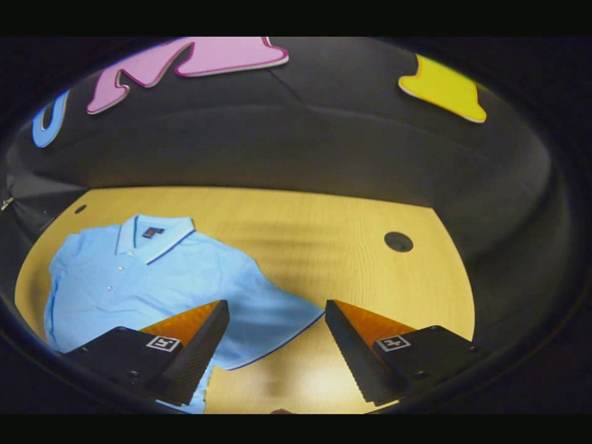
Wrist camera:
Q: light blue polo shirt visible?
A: yes
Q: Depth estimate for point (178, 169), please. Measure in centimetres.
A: 39.8
